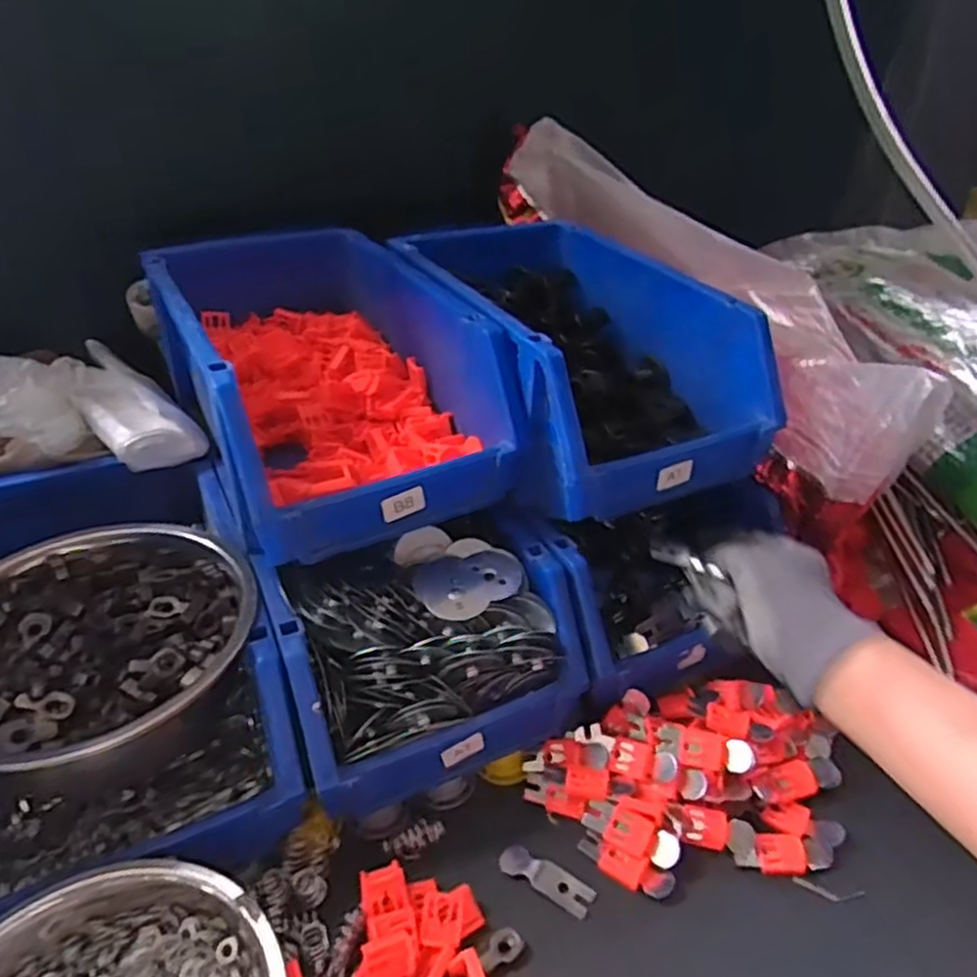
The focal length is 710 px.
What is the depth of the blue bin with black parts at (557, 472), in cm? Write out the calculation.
Edges: (391, 243), (784, 419)
True span ≈ 39.0 cm
Span in pixels = √((784 - 391)² + (419 - 243)²) = 431 px
Distance from the camera = focal length × true span / span in pixels = 710 × 39.0 / 431 = 64.2 cm
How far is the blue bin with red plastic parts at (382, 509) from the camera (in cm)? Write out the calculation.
Edges: (287, 233), (380, 542)
True span ≈ 26.6 cm
Span in pixels = √((380 - 287)² + (542 - 233)²) = 323 px
Distance from the camera = focal length × true span / span in pixels = 710 × 26.6 / 323 = 58.5 cm
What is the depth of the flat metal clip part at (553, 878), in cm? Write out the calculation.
Edges: (503, 852), (590, 905)
True span ≈ 6.5 cm
Span in pixels = √((590 - 503)² + (905 - 852)²) = 102 px
Distance from the camera = focal length × true span / span in pixels = 710 × 6.5 / 102 = 45.2 cm
